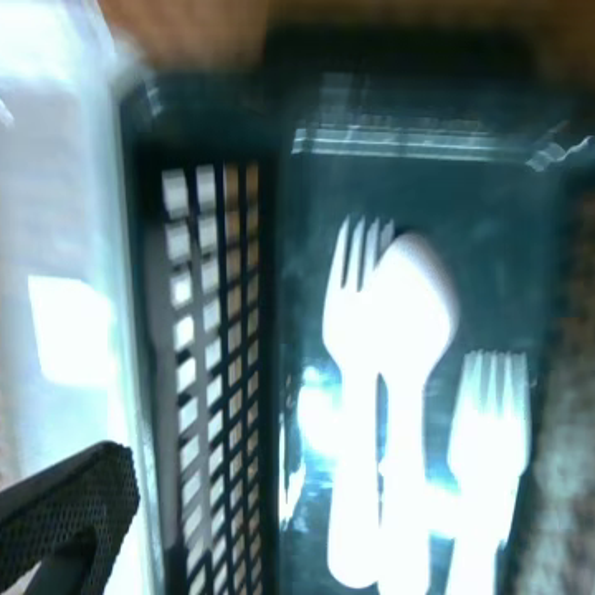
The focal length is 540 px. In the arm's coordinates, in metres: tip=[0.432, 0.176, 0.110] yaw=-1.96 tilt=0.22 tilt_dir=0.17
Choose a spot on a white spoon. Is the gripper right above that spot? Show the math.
White spoon: at (414, 296)
Where the gripper would land: (402, 317)
Offset right in the image ≈ 0.004 m
Offset up in the image ≈ 0.008 m
Image right, in the arm's axes = (cos(yaw), sin(yaw)) = (cos(-1.96), sin(-1.96)) = (-0.379, -0.925)
Image up, in the arm's axes = (-sin(yaw), cos(yaw)) = (0.925, -0.379)
Move = offset right × image right + offset up × image up = 0.004 × (-0.379, -0.925) + 0.008 × (0.925, -0.379) = (0.006, -0.007) m
Target = tip + move = (0.432, 0.176) + (0.006, -0.007) = (0.438, 0.169) m
Length of the move = √(0.006² + (-0.007)²) = 0.009 m
Lined up (within 0.02 m)? 0.009 < 0.02, so yes
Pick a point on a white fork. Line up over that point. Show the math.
White fork: at (491, 415)
Where the gripper would land: (402, 317)
Offset right in the image ≈ 0.036 m
Offset up in the image ≈ -0.039 m
Image right, in the arm's axes = (cos(yaw), sin(yaw)) = (cos(-1.96), sin(-1.96)) = (-0.379, -0.925)
Image up, in the arm's axes = (-sin(yaw), cos(yaw)) = (0.925, -0.379)
Move = offset right × image right + offset up × image up = 0.036 × (-0.379, -0.925) + (-0.039) × (0.925, -0.379) = (-0.050, -0.019) m
Target = tip + move = (0.432, 0.176) + (-0.050, -0.019) = (0.382, 0.157) m
Length of the move = √((-0.050)² + (-0.019)²) = 0.053 m
Lined up before the move (within 0.02 m)? 0.053 ≥ 0.02, so no
